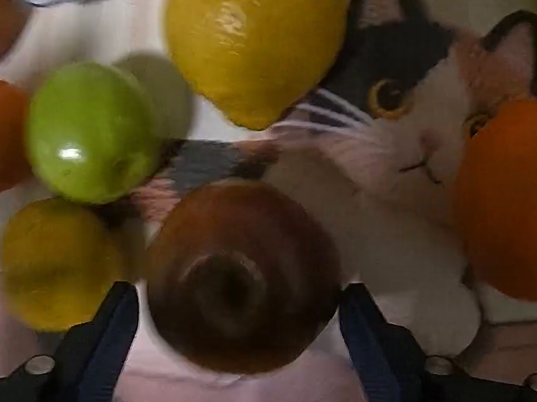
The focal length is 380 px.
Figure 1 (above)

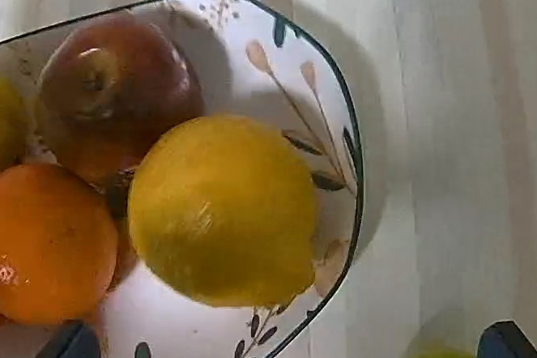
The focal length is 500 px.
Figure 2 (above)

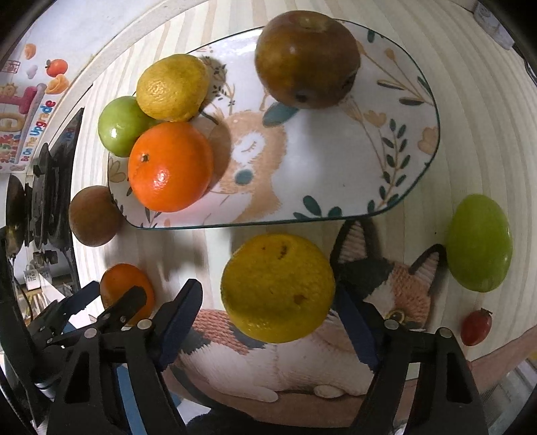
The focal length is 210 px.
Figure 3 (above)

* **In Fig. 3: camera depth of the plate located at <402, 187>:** 9.2 centimetres
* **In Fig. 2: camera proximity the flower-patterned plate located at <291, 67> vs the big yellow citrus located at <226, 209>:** the big yellow citrus
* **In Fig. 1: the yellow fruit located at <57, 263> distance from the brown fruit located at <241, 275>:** 8.3 centimetres
